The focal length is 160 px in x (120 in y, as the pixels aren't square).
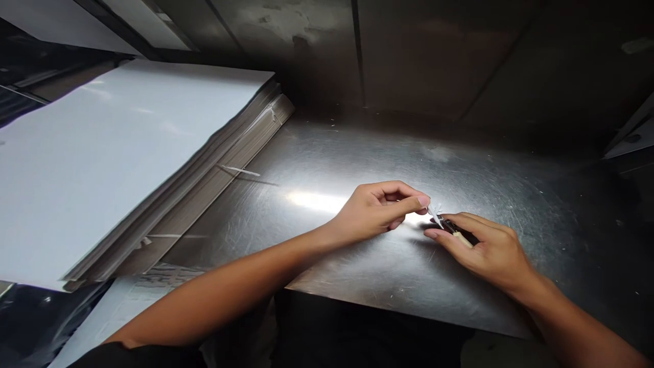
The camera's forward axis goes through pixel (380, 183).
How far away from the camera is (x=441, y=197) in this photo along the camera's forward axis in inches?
12.43

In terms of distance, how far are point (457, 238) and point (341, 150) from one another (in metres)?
0.314

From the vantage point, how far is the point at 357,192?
0.675ft

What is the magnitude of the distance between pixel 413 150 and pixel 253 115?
1.116ft

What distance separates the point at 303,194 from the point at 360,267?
0.639 feet

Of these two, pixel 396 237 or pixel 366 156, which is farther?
pixel 366 156

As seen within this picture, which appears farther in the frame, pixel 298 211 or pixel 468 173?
pixel 468 173

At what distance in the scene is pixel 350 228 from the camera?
0.184m

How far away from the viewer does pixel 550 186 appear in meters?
0.345

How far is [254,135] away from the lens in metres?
0.335

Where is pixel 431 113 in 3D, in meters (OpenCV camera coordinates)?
(0.136, -0.245, 0.429)

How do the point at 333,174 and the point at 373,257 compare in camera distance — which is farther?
the point at 333,174

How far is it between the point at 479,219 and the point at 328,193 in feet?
0.844

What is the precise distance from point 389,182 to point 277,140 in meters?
0.332

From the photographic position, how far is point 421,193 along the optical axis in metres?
0.206

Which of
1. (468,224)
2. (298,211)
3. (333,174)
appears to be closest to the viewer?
(468,224)

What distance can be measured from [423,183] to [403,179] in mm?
43

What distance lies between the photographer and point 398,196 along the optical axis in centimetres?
23.3

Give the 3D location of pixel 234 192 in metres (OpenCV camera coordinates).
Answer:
(-0.282, 0.023, 0.315)

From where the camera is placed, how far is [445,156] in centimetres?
36.8

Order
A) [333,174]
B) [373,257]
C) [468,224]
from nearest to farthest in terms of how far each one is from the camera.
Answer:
[468,224]
[373,257]
[333,174]

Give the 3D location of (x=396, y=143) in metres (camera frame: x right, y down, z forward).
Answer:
(0.038, -0.125, 0.381)

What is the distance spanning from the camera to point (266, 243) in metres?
0.270
